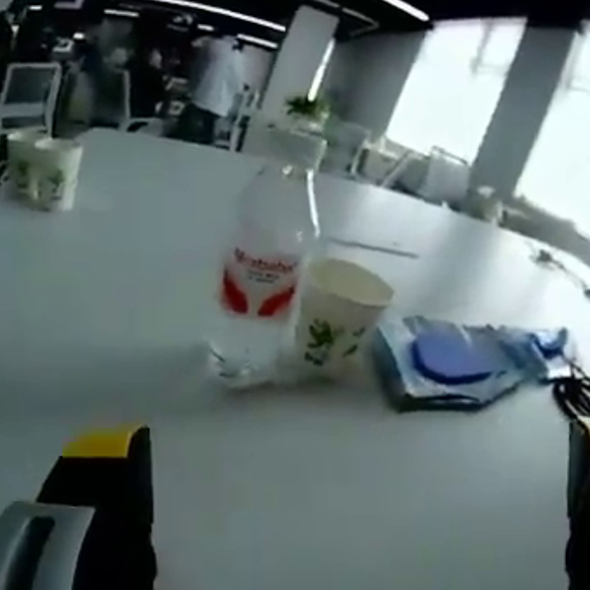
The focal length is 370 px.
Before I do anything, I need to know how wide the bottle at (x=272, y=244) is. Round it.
5 centimetres, roughly.
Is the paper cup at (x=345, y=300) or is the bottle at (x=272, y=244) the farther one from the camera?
That's the paper cup.
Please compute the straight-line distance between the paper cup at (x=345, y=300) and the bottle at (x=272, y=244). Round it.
The distance is about 7 centimetres.
